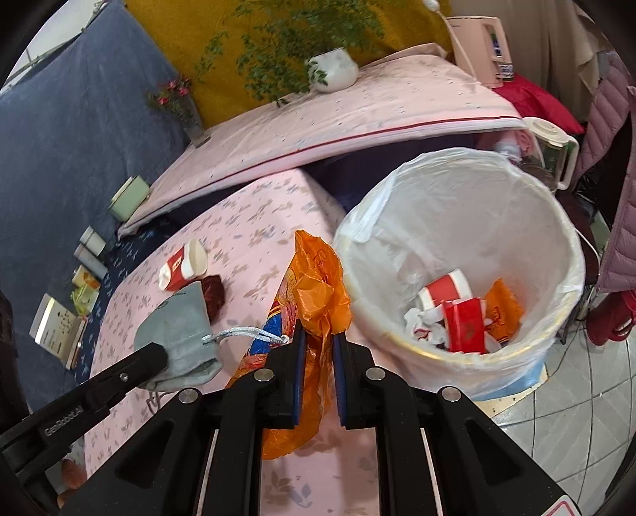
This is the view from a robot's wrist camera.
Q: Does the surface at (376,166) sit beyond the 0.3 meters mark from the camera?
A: Yes.
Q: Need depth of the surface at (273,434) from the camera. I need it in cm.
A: About 10.2 centimeters from the camera.
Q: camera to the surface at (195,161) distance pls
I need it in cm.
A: The camera is 78.6 centimeters from the surface at (195,161).
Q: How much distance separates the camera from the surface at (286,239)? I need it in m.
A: Depth: 0.310 meters.
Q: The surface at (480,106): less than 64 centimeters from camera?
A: Yes.
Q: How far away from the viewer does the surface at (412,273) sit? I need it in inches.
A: 14.4 inches from the camera.
